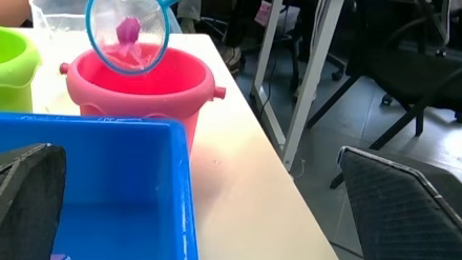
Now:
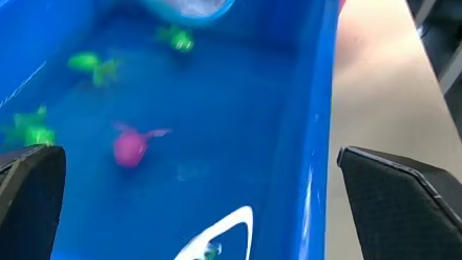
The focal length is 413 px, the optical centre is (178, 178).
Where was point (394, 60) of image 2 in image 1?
[254, 173]
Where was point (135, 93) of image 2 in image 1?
out of view
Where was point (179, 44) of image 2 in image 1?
hidden
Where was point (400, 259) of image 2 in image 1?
on the gripper
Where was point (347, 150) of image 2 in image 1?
on the gripper
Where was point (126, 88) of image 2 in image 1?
out of view
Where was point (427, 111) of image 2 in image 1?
[298, 226]
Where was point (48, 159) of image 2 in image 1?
on the gripper
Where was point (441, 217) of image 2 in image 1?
on the gripper
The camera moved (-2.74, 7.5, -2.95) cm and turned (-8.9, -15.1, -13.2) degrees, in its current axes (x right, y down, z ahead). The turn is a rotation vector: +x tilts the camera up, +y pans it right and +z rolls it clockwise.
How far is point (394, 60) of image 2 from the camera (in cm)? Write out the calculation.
In image 1: (254, 173)
Lens distortion: small
With the camera's turn undone = (254, 173) rotated by (8.9, 15.1, 13.2) degrees = (383, 138)
Shift in y = 138 - 60 = 78 px
Pixels from centre = 138 - 178 = -40 px
Depth = (focal length * move down - pixels from centre * move ahead) / shift = (413 * 7.5 - (-40) * (-2.95)) / 78 = (3097.5 - 118) / 78 = 2979.5 / 78 = 38.2 cm
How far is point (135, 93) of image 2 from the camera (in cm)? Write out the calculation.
In image 1: out of view, so can't triangulate
Depth: about 28.3 cm
